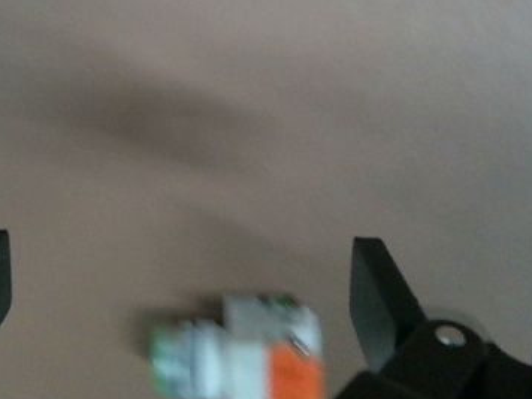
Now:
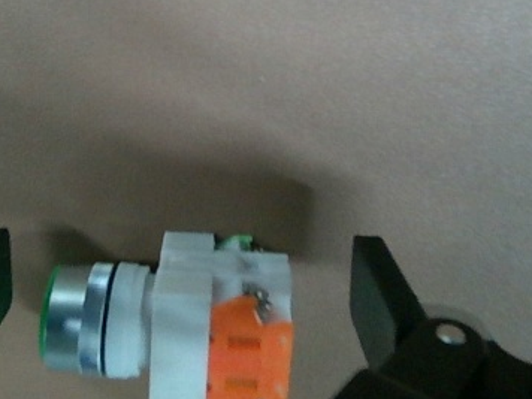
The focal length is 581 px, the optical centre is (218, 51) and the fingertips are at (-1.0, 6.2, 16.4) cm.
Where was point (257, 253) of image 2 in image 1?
[290, 307]
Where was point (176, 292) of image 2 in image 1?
[238, 339]
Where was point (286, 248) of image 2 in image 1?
[308, 299]
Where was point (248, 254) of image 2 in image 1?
[284, 309]
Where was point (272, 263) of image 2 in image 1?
[302, 313]
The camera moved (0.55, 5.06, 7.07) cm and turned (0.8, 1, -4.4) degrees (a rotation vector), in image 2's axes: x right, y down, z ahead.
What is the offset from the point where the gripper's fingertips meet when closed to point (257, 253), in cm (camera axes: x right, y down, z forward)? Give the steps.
Match in image 1: (290, 307)
Lens distortion: small
Without the rotation = (290, 307) rotated by (-0.8, -1, 4.4) degrees = (260, 321)
Shift in y = 321 - 253 = 68 px
Pixels from centre = 321 - 51 = 270 px
Depth = (focal length * move down - pixels from centre * move ahead) / shift = (581 * 5.06 - 270 * 7.07) / 68 = (2939.86 - 1908.9) / 68 = 1030.96 / 68 = 15.2 cm
Right of the camera = (x - centre x) * depth / focal length = (257 - 218) * 15.2 / 581 = 1.0 cm
Down from the camera = (y - centre y) * depth / focal length = (253 - 51) * 15.2 / 581 = 5.3 cm
Offset = (right, down, depth) - fingertips = (1.0, 5.3, 15.2) - (-1.0, 6.2, 16.4) = (2.0, -0.9, -1.2) cm
Between the fingers? maybe
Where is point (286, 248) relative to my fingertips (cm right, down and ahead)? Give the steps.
Match in image 1: (308, 299)
Lens distortion: small
Without the rotation = (308, 299) rotated by (-0.8, -1, 4.4) degrees = (279, 314)
Shift in y = 314 - 248 = 66 px
Pixels from centre = 314 - 51 = 263 px
Depth = (focal length * move down - pixels from centre * move ahead) / shift = (581 * 5.06 - 263 * 7.07) / 66 = (2939.86 - 1859.41) / 66 = 1080.45 / 66 = 16.4 cm
Right of the camera = (x - centre x) * depth / focal length = (286 - 218) * 16.4 / 581 = 1.9 cm
Down from the camera = (y - centre y) * depth / focal length = (248 - 51) * 16.4 / 581 = 5.6 cm
Offset = (right, down, depth) - fingertips = (1.9, 5.6, 16.4) - (-1.0, 6.2, 16.4) = (2.9, -0.6, 0.0) cm
Between the fingers? maybe
